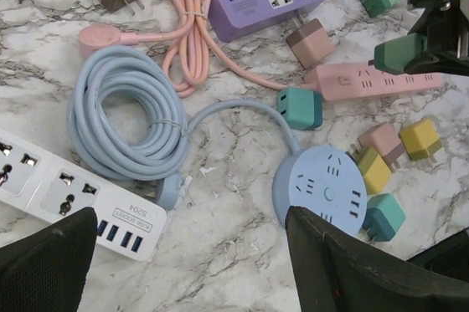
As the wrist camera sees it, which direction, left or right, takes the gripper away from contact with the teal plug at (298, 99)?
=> Left.
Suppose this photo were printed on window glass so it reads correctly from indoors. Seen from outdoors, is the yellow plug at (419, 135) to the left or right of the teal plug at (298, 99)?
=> Left.
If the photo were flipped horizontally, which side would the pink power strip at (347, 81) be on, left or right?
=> Left.
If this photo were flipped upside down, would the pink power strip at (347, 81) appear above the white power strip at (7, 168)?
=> No.
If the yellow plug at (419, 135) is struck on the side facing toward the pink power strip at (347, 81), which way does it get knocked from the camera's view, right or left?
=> Right.
